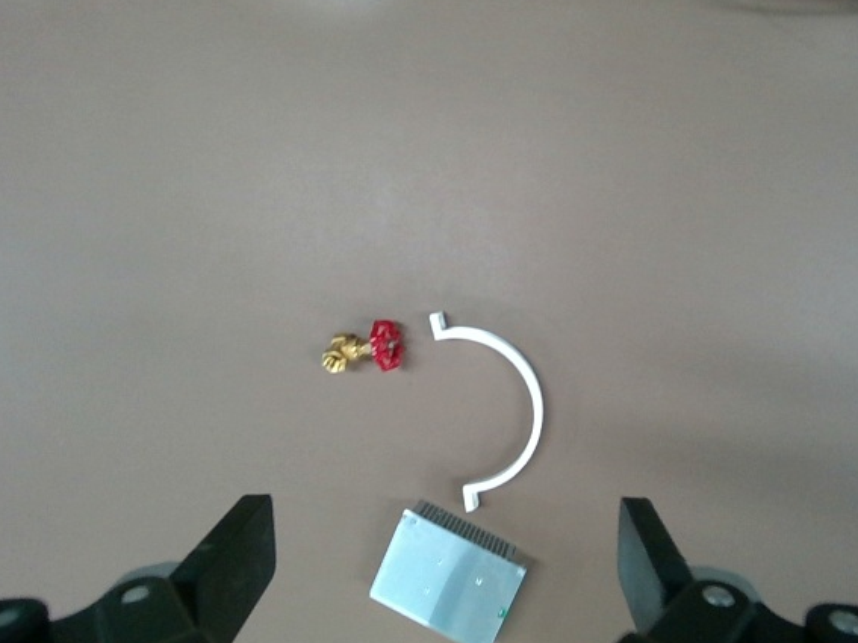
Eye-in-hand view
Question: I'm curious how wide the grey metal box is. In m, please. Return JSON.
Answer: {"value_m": 0.131}

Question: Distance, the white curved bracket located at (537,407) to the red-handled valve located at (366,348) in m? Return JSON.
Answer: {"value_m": 0.178}

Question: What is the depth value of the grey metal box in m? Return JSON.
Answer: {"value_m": 0.565}

